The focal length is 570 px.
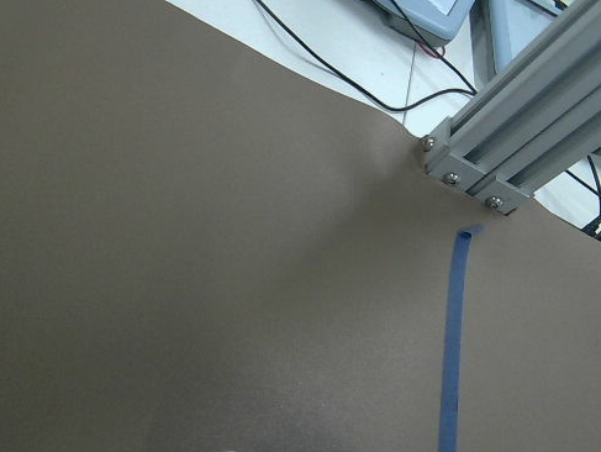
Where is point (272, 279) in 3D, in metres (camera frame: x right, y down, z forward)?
(-0.013, 0.025, 0.265)

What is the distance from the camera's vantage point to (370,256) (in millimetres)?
298

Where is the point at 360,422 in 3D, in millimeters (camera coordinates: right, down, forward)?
(26, 85, 249)

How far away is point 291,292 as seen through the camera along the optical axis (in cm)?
26.6

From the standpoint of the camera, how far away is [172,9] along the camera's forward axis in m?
0.323

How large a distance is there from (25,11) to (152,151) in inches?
3.71

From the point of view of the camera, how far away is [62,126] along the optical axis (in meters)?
0.255

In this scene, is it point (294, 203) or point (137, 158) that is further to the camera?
point (294, 203)

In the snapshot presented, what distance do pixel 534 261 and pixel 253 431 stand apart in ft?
0.714

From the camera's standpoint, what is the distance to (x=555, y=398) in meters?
0.308

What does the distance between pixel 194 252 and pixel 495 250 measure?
0.187 metres

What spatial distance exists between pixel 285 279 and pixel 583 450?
0.595 ft

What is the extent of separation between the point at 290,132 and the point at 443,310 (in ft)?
0.415

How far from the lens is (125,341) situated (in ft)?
0.727

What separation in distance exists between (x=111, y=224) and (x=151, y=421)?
8.3cm

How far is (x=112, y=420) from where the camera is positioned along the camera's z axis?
20.6cm

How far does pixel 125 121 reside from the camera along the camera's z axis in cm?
27.1

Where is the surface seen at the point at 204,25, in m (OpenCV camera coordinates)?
(-0.055, -0.116, 0.329)

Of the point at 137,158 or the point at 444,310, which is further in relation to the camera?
the point at 444,310

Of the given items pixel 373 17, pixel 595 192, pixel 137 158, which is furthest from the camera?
pixel 373 17

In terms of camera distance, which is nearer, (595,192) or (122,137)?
(122,137)

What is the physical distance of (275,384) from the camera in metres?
0.240

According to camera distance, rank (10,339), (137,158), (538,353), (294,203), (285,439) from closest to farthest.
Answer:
1. (10,339)
2. (285,439)
3. (137,158)
4. (294,203)
5. (538,353)
